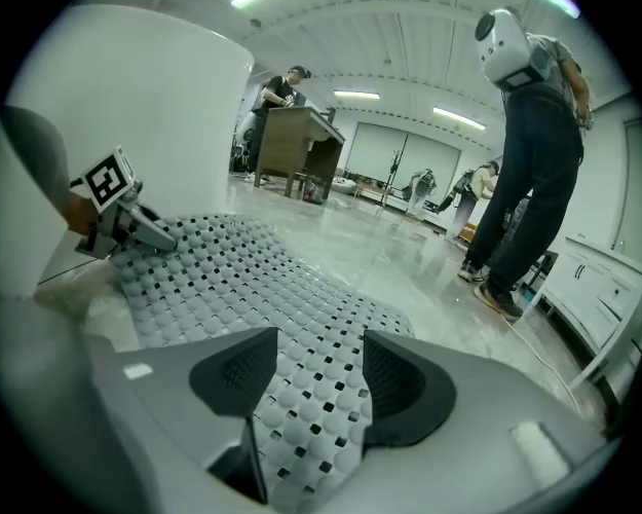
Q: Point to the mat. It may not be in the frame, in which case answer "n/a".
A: <236, 283>
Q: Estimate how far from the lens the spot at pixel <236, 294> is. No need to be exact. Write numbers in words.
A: twenty-three centimetres
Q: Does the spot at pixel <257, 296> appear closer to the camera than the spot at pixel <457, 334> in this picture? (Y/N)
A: Y
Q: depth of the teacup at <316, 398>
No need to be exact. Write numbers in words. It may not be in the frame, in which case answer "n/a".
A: n/a
